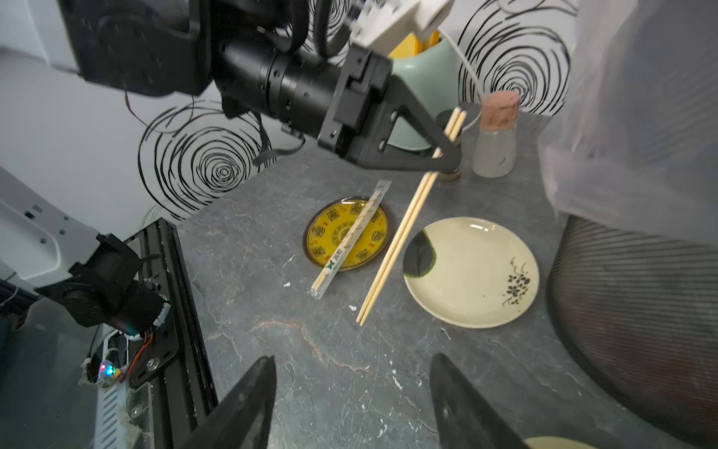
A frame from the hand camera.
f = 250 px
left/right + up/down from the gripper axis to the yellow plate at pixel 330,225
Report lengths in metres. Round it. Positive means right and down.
(-0.04, 0.11)
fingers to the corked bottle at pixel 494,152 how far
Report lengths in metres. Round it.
0.40
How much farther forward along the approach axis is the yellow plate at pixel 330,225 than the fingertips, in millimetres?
336
